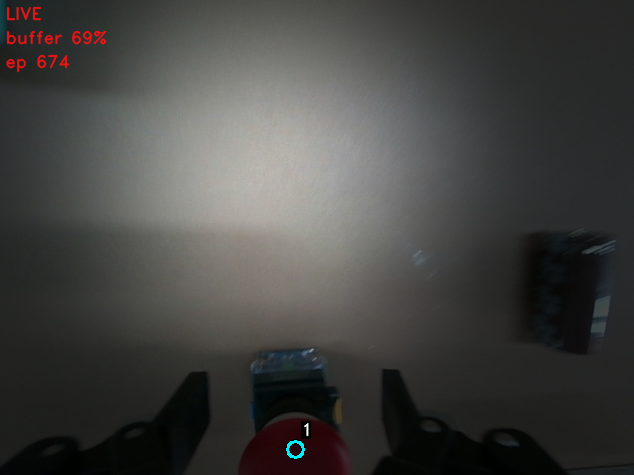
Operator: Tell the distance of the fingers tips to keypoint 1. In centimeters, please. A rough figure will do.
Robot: 4 centimetres
